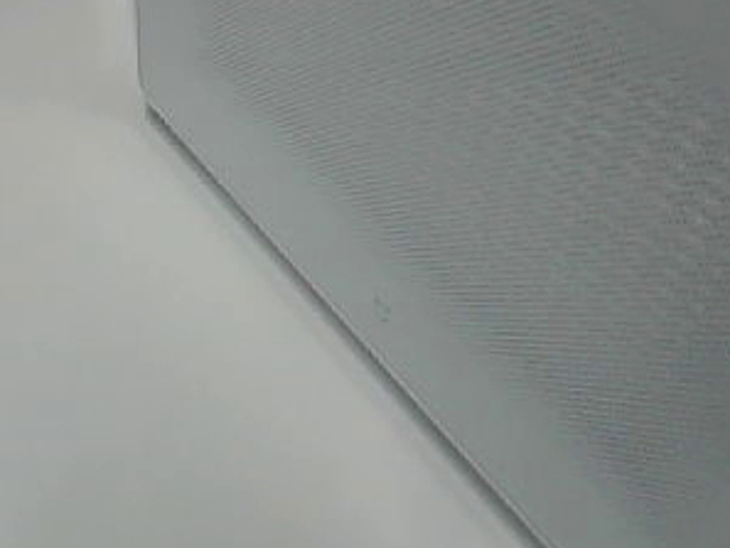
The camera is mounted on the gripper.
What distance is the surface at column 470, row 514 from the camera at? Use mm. Seen from the camera, the surface at column 470, row 514 lies at a depth of 423 mm.
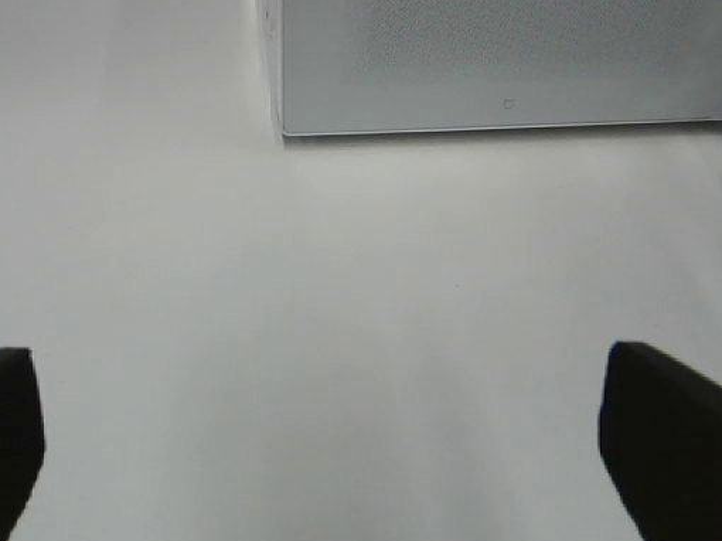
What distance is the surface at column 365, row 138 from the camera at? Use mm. Seen from the camera, the surface at column 365, row 138 lies at a depth of 539 mm.
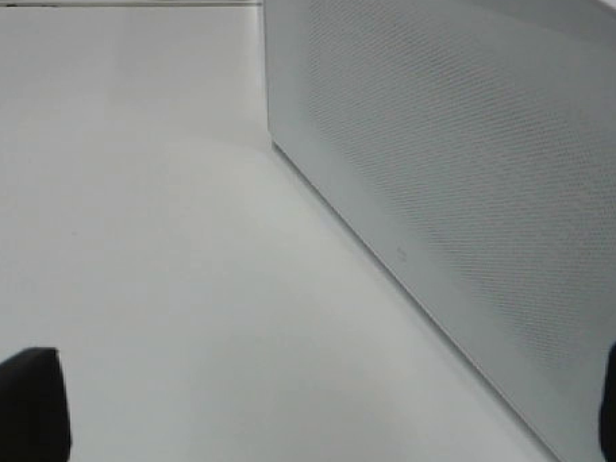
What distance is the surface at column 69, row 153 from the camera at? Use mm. Seen from the camera, the surface at column 69, row 153 lies at a depth of 551 mm.
